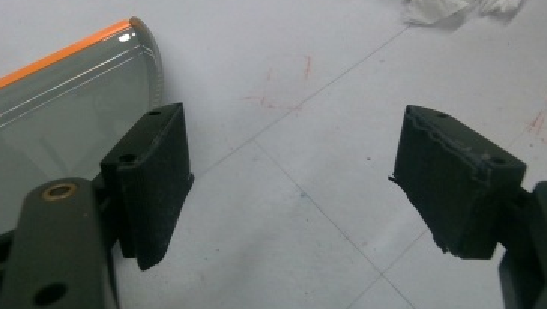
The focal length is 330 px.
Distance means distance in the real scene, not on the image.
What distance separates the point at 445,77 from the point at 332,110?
71 millimetres

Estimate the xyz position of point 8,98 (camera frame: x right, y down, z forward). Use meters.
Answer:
(-0.163, -0.035, 0.200)

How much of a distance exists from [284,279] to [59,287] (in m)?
0.103

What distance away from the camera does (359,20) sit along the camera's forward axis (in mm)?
220

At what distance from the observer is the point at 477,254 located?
8.1 centimetres

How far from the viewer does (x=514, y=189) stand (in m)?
0.074

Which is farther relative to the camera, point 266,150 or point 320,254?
point 266,150

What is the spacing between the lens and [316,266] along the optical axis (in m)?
0.145

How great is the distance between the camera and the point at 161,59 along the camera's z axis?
21.1cm

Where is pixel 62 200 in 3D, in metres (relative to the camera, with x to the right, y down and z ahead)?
(-0.047, 0.010, 0.073)

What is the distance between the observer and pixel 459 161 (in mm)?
80

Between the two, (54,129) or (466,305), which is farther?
(54,129)

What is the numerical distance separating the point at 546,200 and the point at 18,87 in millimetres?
261

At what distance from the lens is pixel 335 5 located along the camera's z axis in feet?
0.751

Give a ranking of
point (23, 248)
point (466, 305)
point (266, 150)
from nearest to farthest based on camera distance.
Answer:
point (23, 248) < point (466, 305) < point (266, 150)

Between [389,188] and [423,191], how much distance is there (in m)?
0.066

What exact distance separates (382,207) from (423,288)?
0.038 metres

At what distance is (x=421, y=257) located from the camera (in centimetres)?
14.4

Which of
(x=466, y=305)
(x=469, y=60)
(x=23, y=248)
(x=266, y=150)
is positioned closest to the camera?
(x=23, y=248)

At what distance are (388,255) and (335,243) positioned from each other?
0.077 ft

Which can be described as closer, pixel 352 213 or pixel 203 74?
pixel 352 213

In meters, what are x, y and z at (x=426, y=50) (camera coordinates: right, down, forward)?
(0.095, -0.065, 0.202)

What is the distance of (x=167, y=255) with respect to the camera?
150 mm
